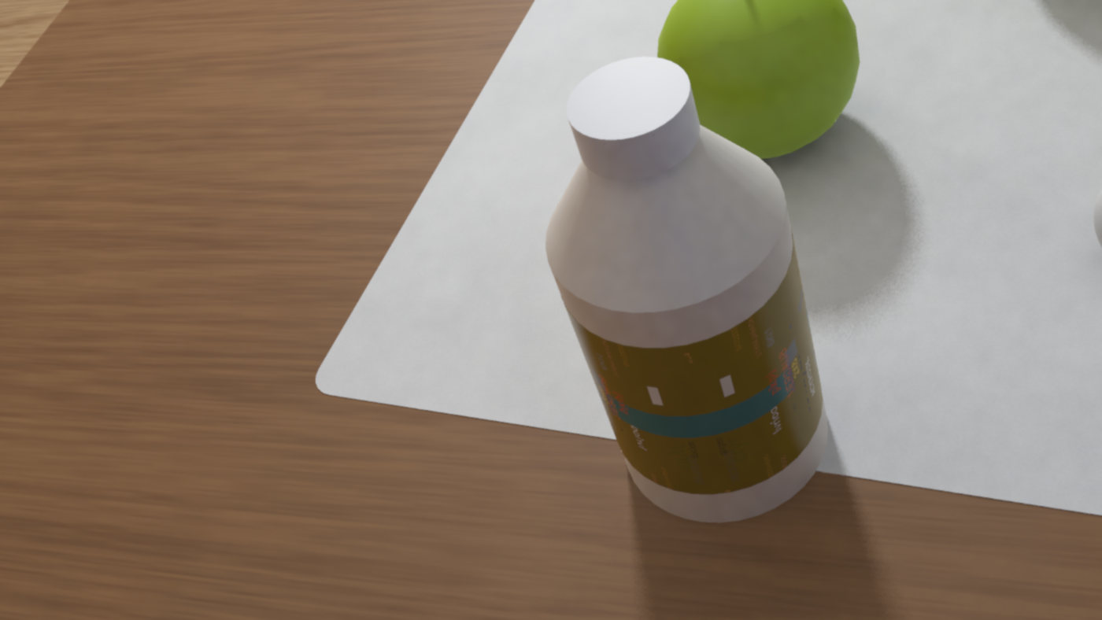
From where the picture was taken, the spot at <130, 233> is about fifty-six centimetres away.
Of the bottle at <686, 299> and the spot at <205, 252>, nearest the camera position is the bottle at <686, 299>.
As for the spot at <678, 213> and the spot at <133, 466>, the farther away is the spot at <133, 466>.
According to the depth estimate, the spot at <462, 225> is fifty-one centimetres from the camera.
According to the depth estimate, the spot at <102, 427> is forty-eight centimetres from the camera.
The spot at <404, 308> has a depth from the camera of forty-eight centimetres.
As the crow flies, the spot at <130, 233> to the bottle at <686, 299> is thirty-three centimetres.
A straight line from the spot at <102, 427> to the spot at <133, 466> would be three centimetres long.
